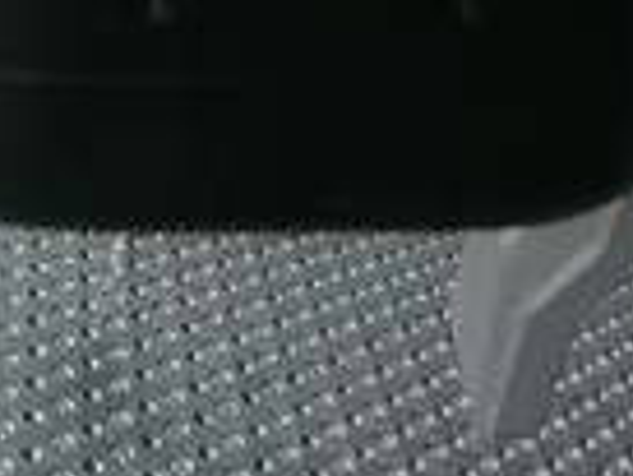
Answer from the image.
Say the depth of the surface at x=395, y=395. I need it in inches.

21.4 inches

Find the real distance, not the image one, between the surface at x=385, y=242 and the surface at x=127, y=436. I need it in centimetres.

24.0 centimetres

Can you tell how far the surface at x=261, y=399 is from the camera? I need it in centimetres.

50.5 centimetres

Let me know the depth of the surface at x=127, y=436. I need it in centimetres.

45.6 centimetres

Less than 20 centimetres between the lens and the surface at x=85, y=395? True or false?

False

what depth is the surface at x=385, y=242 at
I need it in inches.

26.3 inches

